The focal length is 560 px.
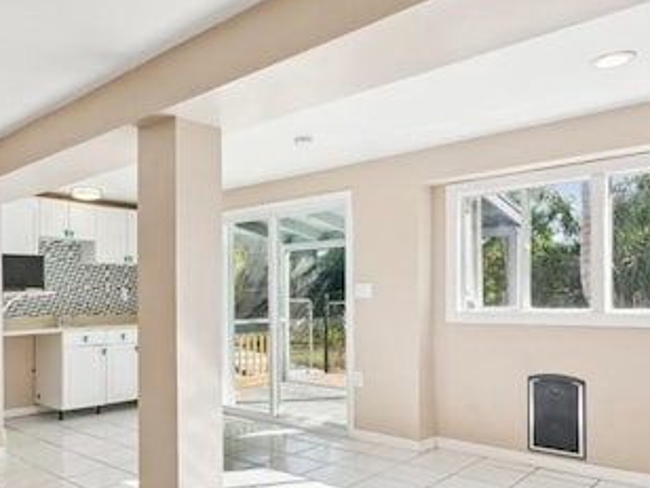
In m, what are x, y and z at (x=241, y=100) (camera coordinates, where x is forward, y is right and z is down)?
(2.47, -0.37, -0.61)

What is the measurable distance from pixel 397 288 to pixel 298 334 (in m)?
1.40

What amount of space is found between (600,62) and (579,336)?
184cm

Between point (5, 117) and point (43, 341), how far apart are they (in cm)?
296

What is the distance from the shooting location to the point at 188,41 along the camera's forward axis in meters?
2.41

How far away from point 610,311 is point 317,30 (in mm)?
2894

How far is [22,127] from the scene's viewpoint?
3.45 m

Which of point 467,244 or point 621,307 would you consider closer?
point 621,307

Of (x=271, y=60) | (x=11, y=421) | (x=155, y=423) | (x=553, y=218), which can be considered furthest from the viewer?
(x=11, y=421)

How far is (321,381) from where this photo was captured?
541cm

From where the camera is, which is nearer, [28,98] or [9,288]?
[28,98]

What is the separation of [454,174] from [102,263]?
3.74 m

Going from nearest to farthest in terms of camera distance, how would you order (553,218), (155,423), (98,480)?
(155,423) → (98,480) → (553,218)

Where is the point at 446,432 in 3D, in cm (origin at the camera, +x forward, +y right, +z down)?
(444, 92, 148)

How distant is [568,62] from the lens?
2.88 meters

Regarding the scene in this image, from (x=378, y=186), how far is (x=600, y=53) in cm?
213

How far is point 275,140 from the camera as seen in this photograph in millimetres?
3982

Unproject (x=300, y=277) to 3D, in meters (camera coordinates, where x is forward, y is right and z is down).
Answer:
(5.55, -0.27, 0.35)

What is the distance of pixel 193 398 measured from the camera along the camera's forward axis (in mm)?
2703

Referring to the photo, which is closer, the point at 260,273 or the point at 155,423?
the point at 155,423

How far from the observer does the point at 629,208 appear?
3.93 meters

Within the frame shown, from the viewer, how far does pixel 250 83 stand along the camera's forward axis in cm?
227

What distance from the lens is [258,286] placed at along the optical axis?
5787 millimetres
